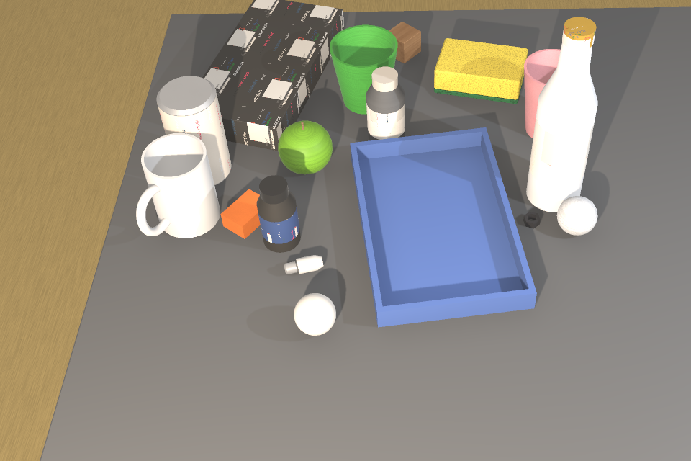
Question: At what distance from the camera does the ball at column 314, row 314 appear? No need to be exact.
Answer: 915 millimeters

Question: At what distance from the camera does the bottle at column 385, row 105 appear? No need to be exact.
Answer: 1067 millimeters

Question: At what distance from the camera does the cup at column 360, row 53 appear? No need to be exact.
Answer: 1166 millimeters

Question: At what distance from the camera does the mug at column 181, row 194 appear? No need to be exact.
Answer: 990 millimeters

